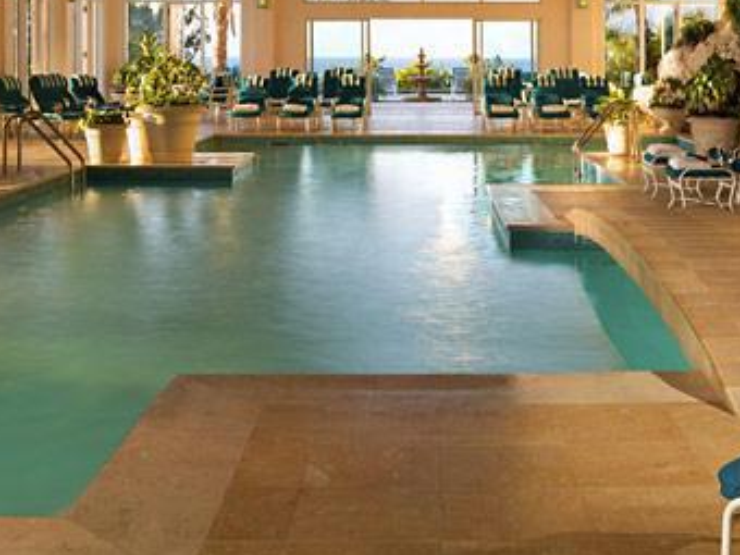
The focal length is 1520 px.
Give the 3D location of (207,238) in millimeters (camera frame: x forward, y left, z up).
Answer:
(10507, 1106, 271)

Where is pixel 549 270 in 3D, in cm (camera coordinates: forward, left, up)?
(901, -107, 4)

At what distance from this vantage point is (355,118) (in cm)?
2309

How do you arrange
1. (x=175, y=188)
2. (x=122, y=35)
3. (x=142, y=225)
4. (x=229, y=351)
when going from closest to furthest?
(x=229, y=351) < (x=142, y=225) < (x=175, y=188) < (x=122, y=35)

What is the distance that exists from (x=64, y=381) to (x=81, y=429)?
30.5 inches

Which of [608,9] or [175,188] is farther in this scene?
[608,9]

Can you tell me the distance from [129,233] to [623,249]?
159 inches

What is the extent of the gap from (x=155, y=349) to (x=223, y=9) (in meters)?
21.3

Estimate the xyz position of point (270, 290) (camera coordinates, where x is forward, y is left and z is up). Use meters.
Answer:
(8.40, 0.54, -0.07)

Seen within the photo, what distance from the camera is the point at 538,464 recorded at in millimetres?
4053

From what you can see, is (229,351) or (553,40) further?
(553,40)

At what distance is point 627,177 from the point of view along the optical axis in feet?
42.3

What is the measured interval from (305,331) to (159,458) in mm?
3075

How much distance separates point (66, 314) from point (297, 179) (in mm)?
7429

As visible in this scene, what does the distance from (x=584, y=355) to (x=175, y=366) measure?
177 cm

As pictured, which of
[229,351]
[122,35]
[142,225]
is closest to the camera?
[229,351]

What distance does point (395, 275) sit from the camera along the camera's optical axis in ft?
29.2

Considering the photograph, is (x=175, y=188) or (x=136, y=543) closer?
(x=136, y=543)

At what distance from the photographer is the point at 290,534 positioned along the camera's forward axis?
11.5 ft

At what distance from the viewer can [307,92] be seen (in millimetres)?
22311

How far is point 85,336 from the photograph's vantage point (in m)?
7.08

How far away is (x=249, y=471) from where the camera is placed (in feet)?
13.3

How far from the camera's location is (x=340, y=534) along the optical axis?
3508 millimetres
